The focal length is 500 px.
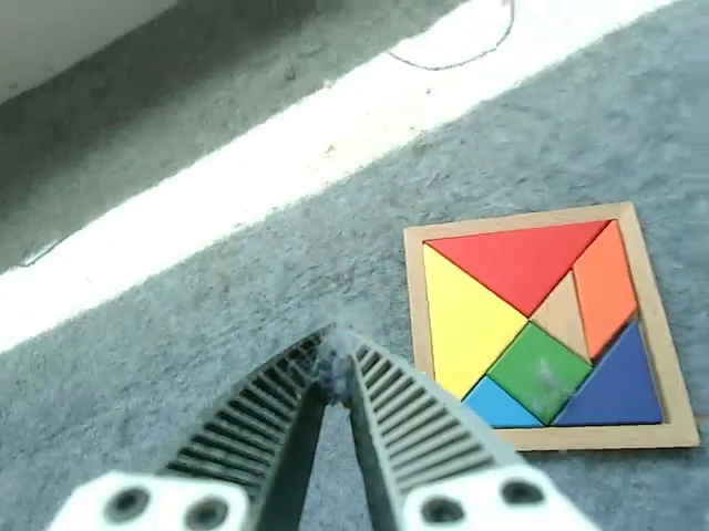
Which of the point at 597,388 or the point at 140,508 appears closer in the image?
the point at 140,508

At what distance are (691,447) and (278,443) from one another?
220mm

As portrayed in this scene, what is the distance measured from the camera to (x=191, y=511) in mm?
72

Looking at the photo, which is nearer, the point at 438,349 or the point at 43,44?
the point at 438,349

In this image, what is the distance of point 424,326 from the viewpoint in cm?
26.6

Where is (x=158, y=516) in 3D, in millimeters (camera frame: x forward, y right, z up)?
(70, -28, -34)

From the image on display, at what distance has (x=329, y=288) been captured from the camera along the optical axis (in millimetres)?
294

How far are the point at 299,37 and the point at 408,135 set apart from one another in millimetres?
127

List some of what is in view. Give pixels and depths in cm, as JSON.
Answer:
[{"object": "tray", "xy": [413, 321], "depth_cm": 26.9}]

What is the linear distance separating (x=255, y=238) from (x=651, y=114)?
25.0cm

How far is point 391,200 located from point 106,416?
0.210 meters

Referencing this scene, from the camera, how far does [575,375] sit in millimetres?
243

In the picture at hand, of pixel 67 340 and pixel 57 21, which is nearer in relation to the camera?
pixel 67 340

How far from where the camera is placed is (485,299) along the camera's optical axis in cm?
26.4

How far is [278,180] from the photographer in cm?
33.0

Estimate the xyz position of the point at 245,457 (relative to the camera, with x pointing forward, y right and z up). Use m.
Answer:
(0.087, -0.019, -0.033)

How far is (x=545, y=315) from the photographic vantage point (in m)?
0.258

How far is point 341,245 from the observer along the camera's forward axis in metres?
0.303
